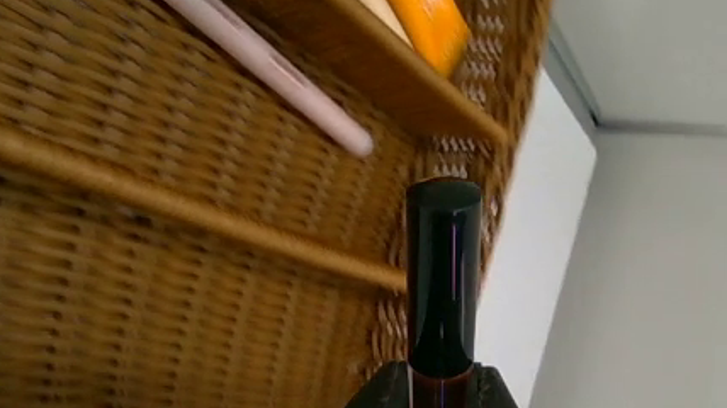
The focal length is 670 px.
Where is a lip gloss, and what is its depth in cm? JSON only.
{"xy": [442, 206], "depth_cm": 11.3}
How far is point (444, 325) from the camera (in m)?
0.126
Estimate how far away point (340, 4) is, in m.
0.228
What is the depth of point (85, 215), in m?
0.218
